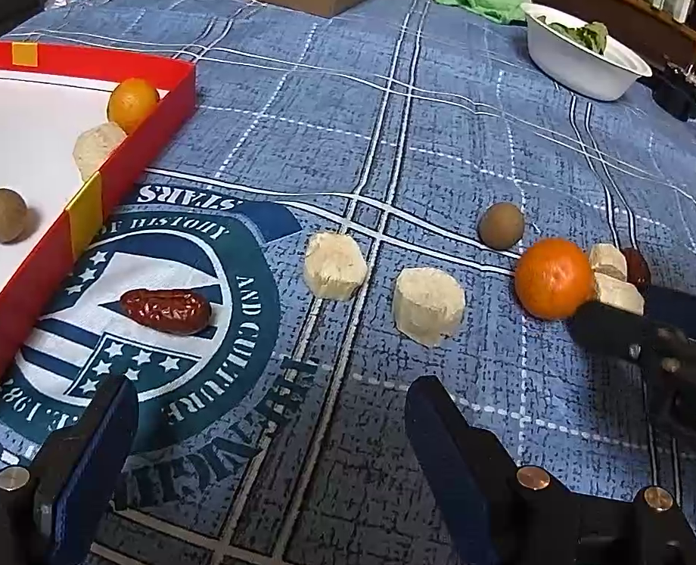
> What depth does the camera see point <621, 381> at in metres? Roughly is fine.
Point <621, 381> sits about 0.18 m away.
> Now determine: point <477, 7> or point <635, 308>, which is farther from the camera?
Point <477, 7> is further.
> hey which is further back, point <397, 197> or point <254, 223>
Farther: point <397, 197>
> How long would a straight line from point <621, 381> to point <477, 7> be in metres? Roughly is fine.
Looks like 0.51 m.
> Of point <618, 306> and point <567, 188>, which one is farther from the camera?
Point <567, 188> is the farther one.
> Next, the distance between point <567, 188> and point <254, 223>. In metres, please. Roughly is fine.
Best guess: 0.20 m.
